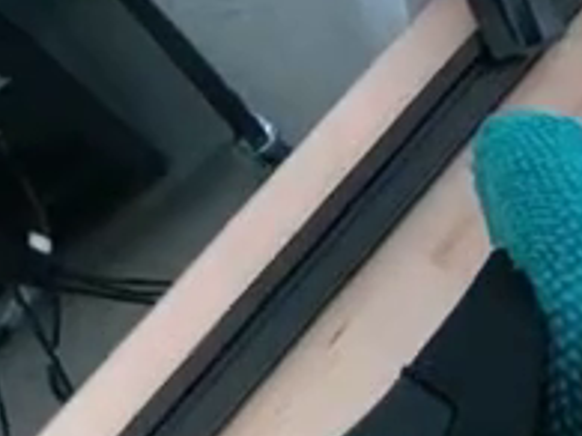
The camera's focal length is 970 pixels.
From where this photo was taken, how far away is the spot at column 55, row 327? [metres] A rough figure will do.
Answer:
1.14
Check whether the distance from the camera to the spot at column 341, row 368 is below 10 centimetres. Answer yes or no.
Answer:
No
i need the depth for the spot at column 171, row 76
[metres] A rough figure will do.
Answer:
1.17
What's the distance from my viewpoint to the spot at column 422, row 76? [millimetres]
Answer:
325
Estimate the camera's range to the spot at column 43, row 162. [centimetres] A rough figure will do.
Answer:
94
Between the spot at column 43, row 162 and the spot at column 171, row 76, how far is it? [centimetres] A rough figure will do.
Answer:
27
